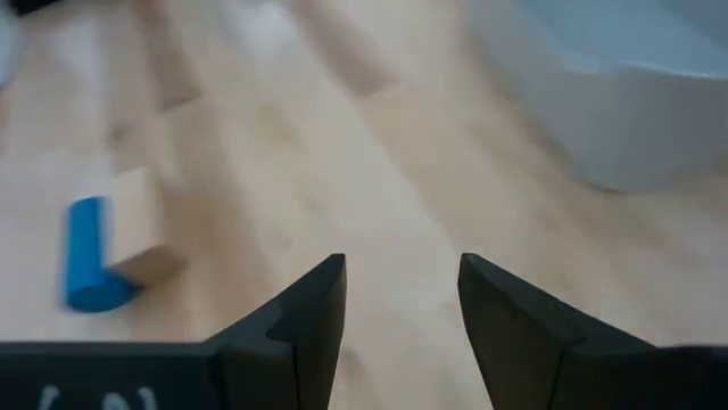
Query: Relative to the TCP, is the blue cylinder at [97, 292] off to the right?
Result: nope
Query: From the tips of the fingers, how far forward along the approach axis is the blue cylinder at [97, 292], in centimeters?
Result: 6.5 cm
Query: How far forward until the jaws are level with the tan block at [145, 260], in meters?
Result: 0.073 m
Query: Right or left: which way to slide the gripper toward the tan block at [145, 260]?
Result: left
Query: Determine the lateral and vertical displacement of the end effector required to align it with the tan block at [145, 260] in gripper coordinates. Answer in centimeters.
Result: 12.7 cm left / 3.7 cm down
